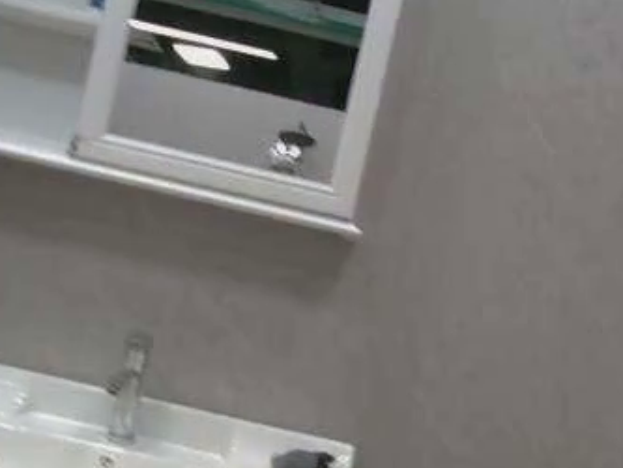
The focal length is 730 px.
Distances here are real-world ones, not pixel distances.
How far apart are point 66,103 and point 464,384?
867 mm

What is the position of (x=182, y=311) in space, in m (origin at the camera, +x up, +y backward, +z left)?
(-0.142, -1.326, 0.231)

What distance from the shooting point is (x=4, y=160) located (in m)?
1.36

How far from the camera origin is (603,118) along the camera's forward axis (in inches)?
51.56

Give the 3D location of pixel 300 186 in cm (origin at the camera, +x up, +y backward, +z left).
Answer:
(7.6, -123.4, 1.7)

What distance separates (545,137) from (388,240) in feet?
1.10

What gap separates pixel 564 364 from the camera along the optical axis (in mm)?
1282

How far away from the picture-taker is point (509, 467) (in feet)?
4.18

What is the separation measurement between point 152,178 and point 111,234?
0.544ft

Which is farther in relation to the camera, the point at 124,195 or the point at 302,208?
the point at 124,195

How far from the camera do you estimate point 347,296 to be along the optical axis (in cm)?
131.3

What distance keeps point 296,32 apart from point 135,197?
1.320 feet

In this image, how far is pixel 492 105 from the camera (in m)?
1.32

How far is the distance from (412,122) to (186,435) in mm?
686

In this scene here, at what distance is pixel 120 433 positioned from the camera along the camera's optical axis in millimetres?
1239

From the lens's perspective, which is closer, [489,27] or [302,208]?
[302,208]

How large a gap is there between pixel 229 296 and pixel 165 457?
302 mm

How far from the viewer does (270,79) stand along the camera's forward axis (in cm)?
127.0

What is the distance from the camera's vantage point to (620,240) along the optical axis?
1292 mm

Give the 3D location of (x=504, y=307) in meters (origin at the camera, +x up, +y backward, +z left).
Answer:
(-0.133, -1.296, -0.347)
